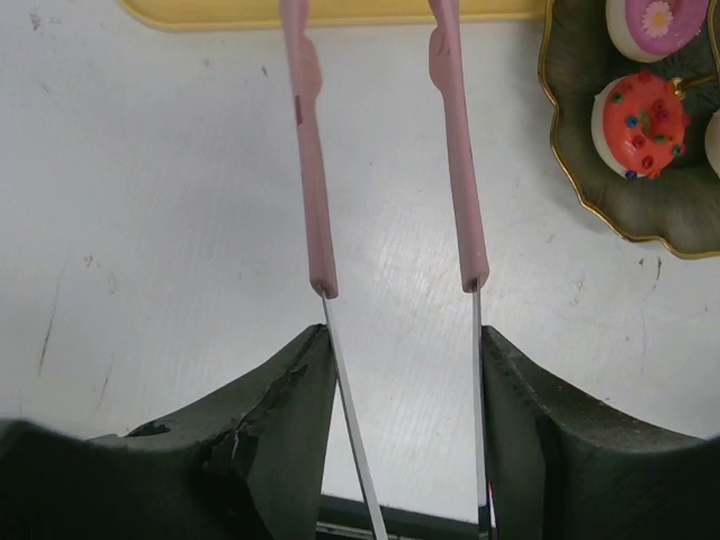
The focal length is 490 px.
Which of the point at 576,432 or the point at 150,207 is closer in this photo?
the point at 576,432

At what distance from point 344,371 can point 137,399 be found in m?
0.139

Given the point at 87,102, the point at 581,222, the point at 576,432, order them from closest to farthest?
the point at 576,432 → the point at 87,102 → the point at 581,222

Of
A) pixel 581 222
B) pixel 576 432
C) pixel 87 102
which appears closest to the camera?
pixel 576 432

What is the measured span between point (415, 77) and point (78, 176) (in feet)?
0.738

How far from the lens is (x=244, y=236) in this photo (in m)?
0.334

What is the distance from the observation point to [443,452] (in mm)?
361

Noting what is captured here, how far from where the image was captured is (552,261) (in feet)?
1.143

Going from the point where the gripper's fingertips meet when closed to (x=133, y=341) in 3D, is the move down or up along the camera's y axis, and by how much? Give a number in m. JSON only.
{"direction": "down", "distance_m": 0.027}

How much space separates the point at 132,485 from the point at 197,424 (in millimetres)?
28

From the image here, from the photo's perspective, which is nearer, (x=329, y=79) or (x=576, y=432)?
(x=576, y=432)

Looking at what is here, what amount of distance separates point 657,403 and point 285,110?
1.179ft

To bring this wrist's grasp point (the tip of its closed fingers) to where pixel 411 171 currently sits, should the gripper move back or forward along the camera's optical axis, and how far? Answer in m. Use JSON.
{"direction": "forward", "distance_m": 0.186}

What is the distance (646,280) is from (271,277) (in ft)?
0.919

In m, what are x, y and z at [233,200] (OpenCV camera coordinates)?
(-0.082, -0.045, 0.331)

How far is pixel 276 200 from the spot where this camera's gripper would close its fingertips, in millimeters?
207

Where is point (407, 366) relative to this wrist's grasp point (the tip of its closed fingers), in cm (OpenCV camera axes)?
(2.1, 4.9, 20.2)

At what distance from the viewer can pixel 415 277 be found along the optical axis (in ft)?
1.127

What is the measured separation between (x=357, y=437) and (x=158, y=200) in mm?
209

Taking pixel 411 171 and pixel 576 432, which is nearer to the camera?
pixel 576 432

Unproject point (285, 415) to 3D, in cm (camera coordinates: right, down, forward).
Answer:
(-1.3, 2.7, 9.1)

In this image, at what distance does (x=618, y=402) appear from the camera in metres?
0.365

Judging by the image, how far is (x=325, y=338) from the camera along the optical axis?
131 millimetres

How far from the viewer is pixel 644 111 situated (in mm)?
303

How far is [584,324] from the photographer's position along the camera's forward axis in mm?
356

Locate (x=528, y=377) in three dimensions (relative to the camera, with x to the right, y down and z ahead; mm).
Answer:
(34, 22, 96)

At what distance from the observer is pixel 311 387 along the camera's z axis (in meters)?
0.113
